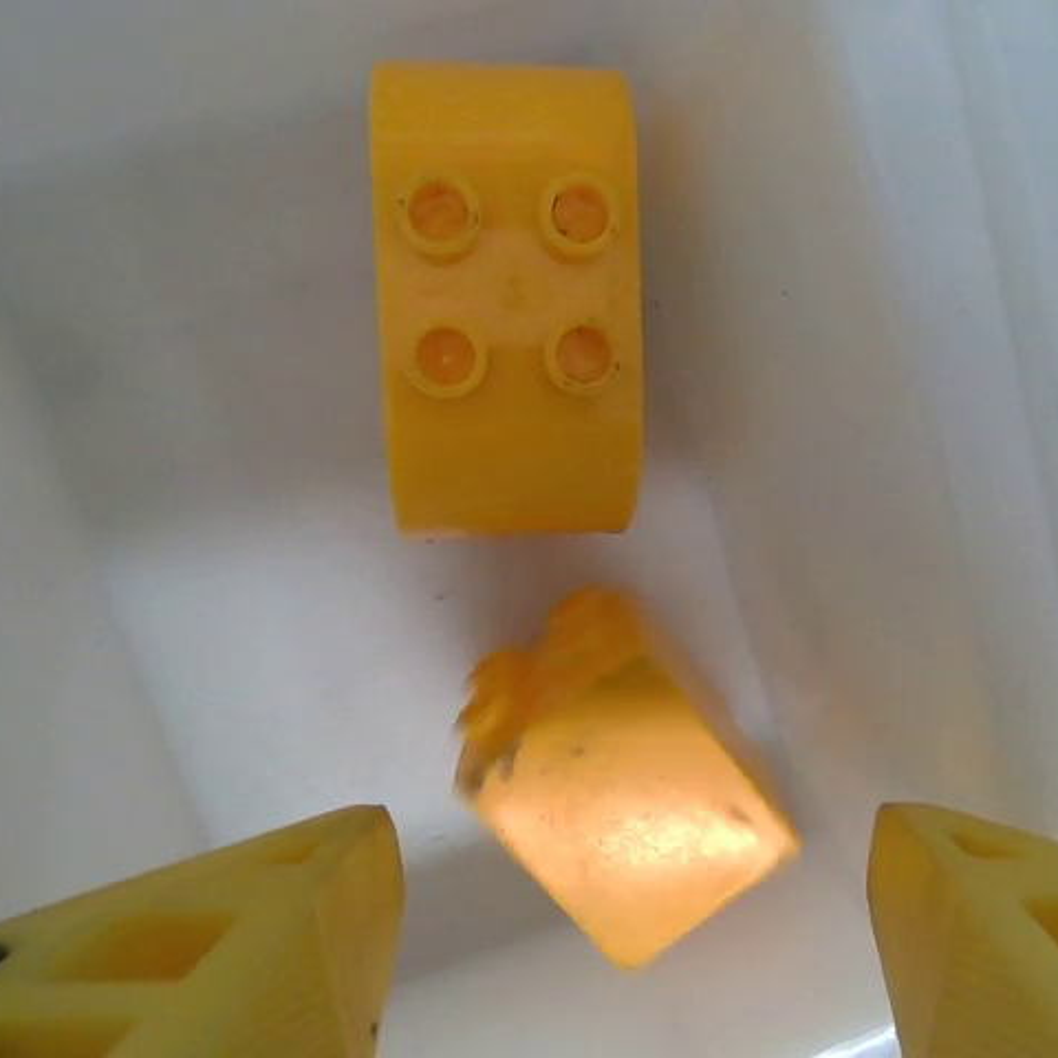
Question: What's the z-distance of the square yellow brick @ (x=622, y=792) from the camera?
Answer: 119 millimetres.

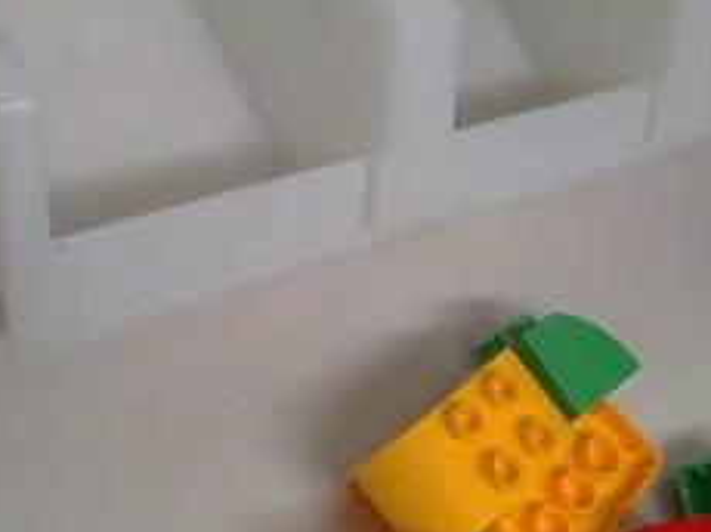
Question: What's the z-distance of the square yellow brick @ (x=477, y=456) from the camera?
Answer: 313 millimetres.

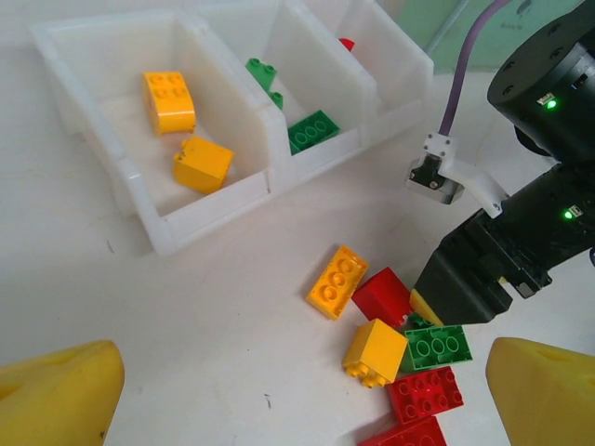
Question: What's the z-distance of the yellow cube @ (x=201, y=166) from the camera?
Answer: 298 millimetres.

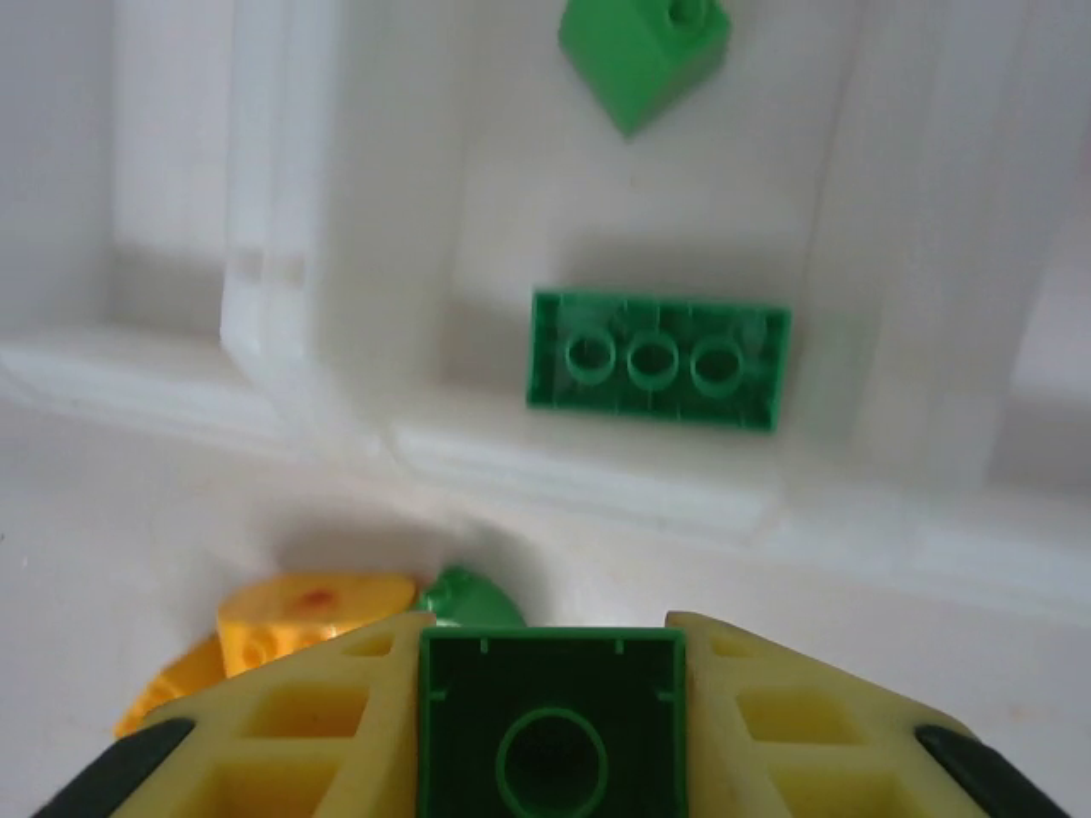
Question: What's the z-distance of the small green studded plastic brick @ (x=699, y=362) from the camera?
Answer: 169 millimetres.

